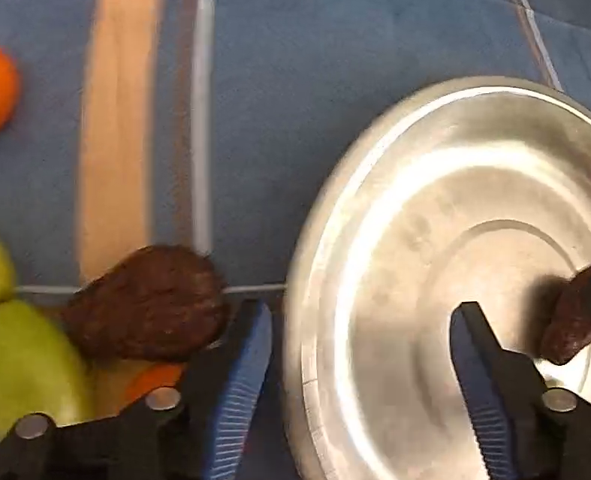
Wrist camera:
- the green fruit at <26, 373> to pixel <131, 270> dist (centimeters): 5
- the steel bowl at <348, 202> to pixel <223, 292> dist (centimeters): 5
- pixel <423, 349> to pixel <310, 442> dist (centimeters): 7
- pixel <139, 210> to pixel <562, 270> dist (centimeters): 20
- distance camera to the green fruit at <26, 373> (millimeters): 116
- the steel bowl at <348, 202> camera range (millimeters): 153
